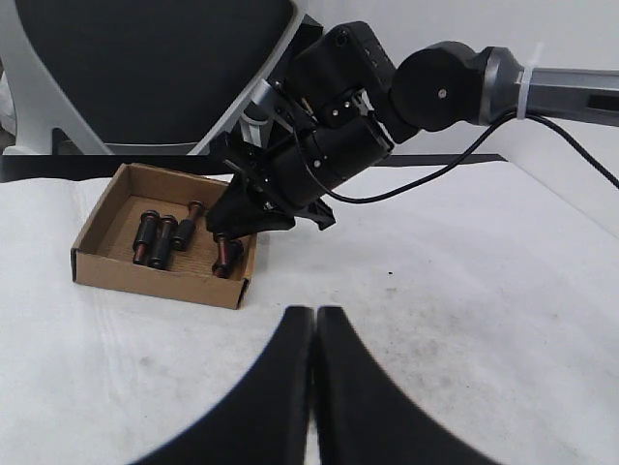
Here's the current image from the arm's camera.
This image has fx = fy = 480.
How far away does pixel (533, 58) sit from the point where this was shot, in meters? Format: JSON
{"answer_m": 0.818}
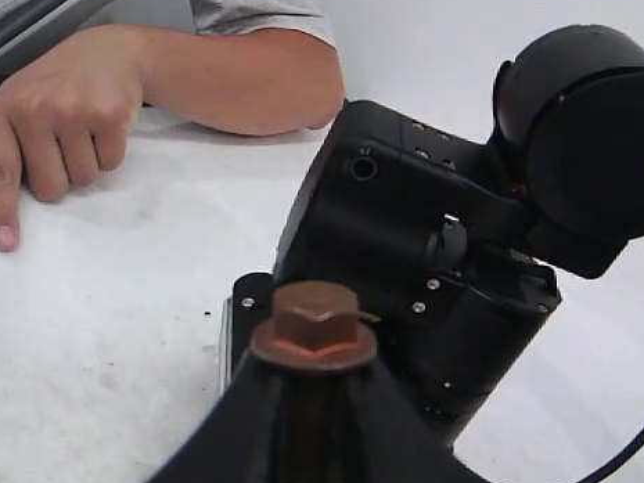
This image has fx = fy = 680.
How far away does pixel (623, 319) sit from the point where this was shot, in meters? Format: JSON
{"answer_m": 0.721}
